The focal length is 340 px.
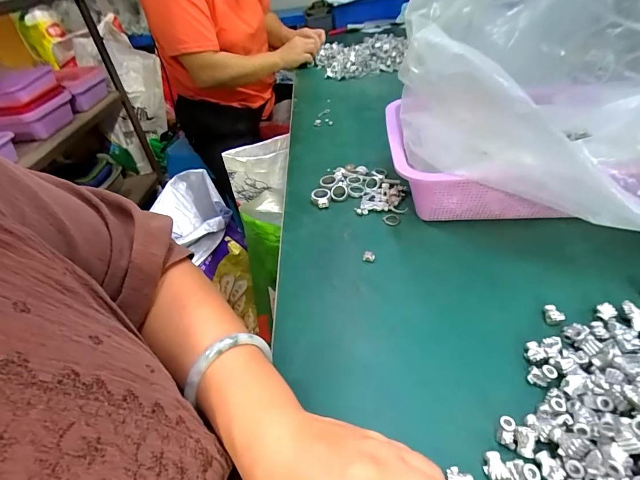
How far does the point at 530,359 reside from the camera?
0.891 feet

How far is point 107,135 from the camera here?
151.8 cm

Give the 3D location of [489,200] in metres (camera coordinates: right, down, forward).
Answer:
(0.184, -0.043, 0.373)

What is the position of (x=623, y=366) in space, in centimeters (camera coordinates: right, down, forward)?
(21.1, 8.8, 23.9)

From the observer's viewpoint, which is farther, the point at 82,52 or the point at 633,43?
the point at 82,52

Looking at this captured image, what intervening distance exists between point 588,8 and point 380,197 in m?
0.423

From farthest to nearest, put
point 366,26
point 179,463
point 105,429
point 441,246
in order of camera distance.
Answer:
point 366,26 → point 441,246 → point 179,463 → point 105,429

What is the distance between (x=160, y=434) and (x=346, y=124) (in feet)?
2.021

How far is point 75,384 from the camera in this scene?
0.468ft

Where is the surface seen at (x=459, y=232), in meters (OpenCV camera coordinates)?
(0.160, -0.009, 0.395)

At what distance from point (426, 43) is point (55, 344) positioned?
33.9 centimetres

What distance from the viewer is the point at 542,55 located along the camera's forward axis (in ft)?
1.759

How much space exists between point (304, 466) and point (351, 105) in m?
0.689

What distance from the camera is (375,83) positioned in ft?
2.742

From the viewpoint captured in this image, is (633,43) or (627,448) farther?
(633,43)

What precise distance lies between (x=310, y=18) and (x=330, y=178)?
3.499ft

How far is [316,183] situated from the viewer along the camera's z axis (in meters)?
0.486

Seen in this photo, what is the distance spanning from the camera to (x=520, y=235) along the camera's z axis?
0.386 meters

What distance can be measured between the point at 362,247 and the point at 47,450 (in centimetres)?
31.1

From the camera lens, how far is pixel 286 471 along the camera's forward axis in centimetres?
17.9

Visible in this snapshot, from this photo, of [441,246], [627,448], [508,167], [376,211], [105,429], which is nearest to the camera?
[105,429]

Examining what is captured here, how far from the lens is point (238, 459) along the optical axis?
194 millimetres

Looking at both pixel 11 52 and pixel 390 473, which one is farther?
pixel 11 52
